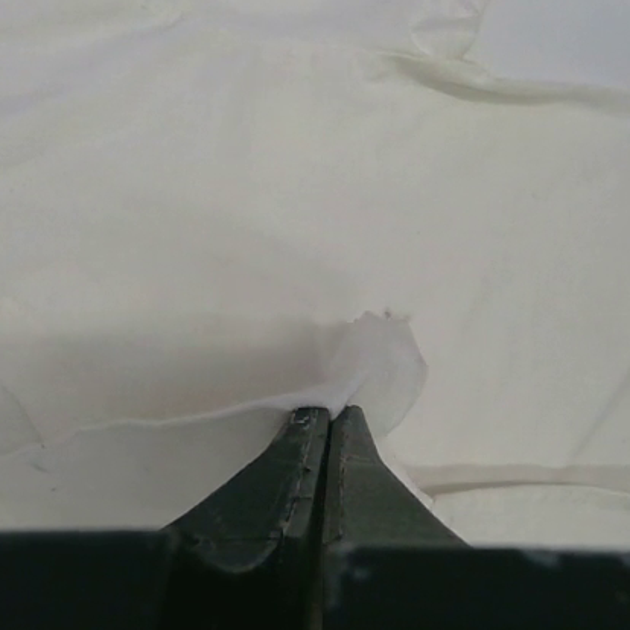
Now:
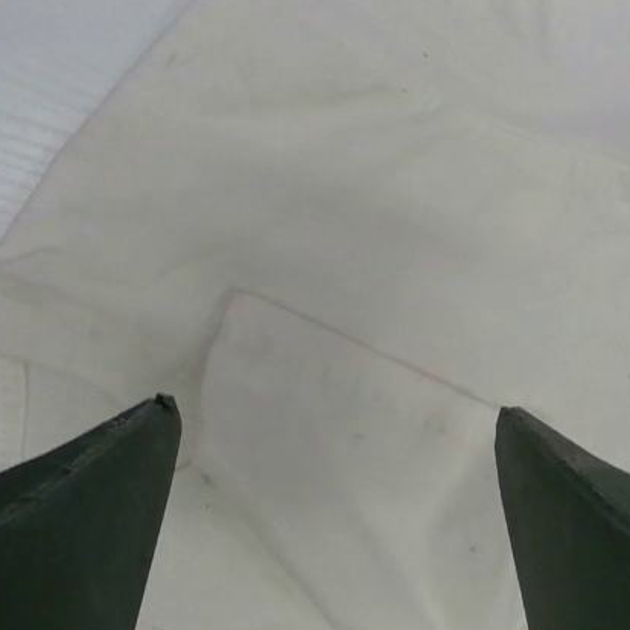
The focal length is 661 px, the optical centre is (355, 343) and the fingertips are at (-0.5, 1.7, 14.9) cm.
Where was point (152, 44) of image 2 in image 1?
out of view
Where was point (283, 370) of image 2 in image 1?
[104, 282]
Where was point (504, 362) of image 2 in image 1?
[306, 237]
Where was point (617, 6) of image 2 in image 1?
out of view
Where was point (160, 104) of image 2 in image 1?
out of view
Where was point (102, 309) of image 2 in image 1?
out of view
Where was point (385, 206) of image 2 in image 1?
[154, 111]
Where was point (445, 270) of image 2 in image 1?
[226, 162]
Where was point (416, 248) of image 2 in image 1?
[194, 146]
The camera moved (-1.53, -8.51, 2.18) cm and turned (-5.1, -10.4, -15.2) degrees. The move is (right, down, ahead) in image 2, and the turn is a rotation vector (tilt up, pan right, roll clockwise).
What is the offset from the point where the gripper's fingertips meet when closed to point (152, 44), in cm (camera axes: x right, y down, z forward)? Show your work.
In image 1: out of view, so can't triangulate
Estimated depth: about 22.9 cm
Right of the camera = (x - centre x) * depth / focal length = (152 - 355) * 22.9 / 661 = -7.0 cm
Down from the camera = (y - centre y) * depth / focal length = (44 - 343) * 22.9 / 661 = -10.4 cm
Offset = (right, down, depth) - fingertips = (-7.0, -10.4, 22.9) - (-0.5, 1.7, 14.9) = (-6.5, -12.1, 8.0) cm
Between the fingers? no
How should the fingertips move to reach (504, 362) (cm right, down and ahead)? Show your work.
In image 1: (306, 237)
Lens distortion: small
Without the rotation = (306, 237) rotated by (5.1, 10.4, 15.2) degrees = (464, 182)
Disparity in y = 182 - 362 = -180 px
Pixels from centre = 182 - 343 = -161 px
Depth = (focal length * move down - pixels from centre * move ahead) / disparity = (661 * (-8.51) - (-161) * 2.18) / (-180) = (-5625.11 - (-350.98)) / (-180) = -5274.13 / (-180) = 29.3 cm
Right of the camera = (x - centre x) * depth / focal length = (504 - 355) * 29.3 / 661 = 6.6 cm
Down from the camera = (y - centre y) * depth / focal length = (362 - 343) * 29.3 / 661 = 0.8 cm
Offset = (right, down, depth) - fingertips = (6.6, 0.8, 29.3) - (-0.5, 1.7, 14.9) = (7.1, -0.9, 14.4) cm
Between the fingers? no
